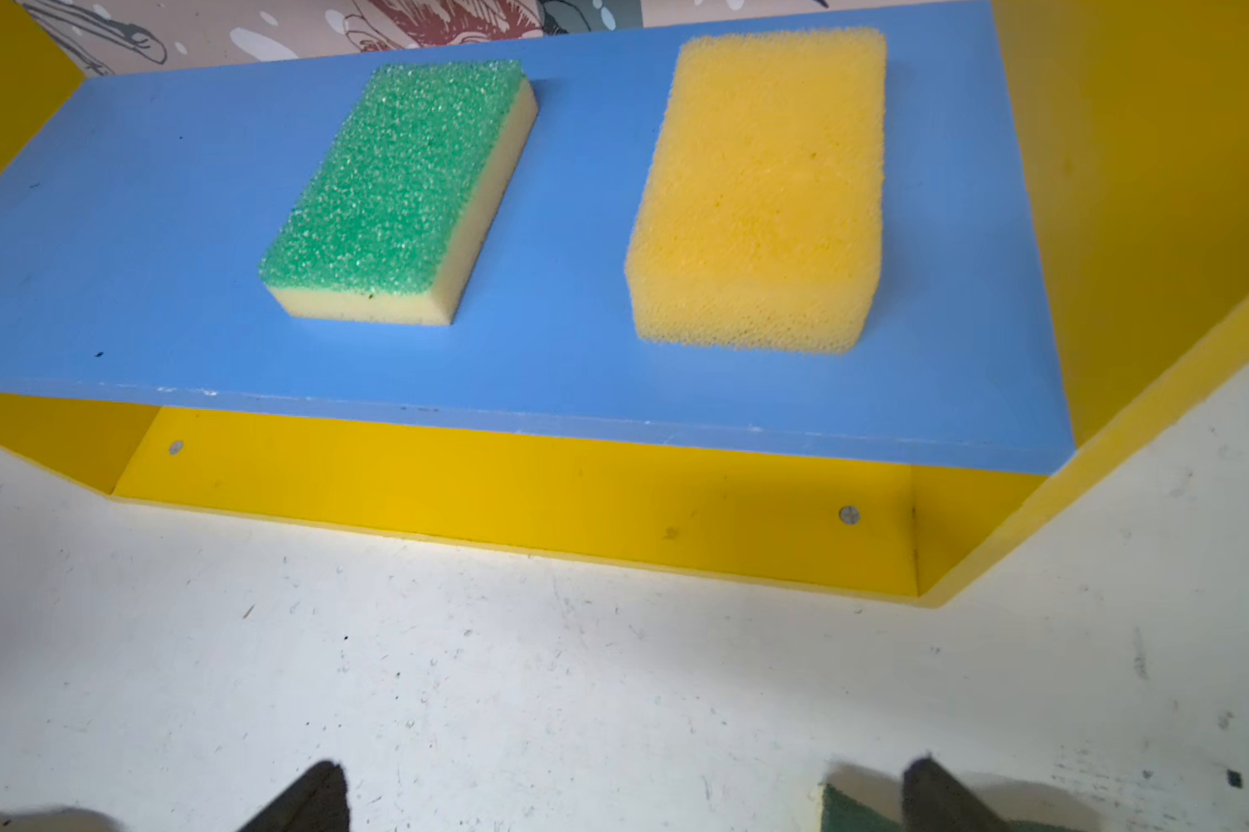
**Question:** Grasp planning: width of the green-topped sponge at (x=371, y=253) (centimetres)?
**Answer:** 7.2 cm

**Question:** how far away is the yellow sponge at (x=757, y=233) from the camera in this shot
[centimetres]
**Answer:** 16.1 cm

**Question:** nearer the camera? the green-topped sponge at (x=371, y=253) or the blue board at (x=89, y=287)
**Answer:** the green-topped sponge

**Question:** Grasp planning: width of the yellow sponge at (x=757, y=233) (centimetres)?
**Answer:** 6.9 cm

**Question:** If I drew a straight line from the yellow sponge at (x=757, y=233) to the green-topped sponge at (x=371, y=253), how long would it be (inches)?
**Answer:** 5.1 in

